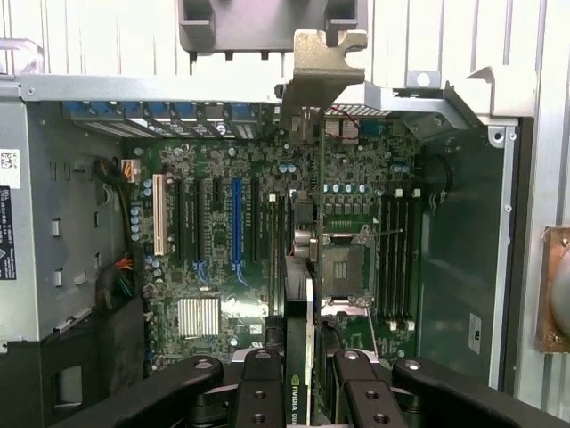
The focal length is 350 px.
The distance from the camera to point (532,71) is 9.2 in.
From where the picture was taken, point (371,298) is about 15.6 in away.
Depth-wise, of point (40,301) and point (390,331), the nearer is point (40,301).
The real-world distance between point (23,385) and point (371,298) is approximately 12.6 in.
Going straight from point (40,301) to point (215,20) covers 12.7 in.
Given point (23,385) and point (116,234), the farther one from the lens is point (116,234).
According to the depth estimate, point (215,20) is 15.0 in from the camera.
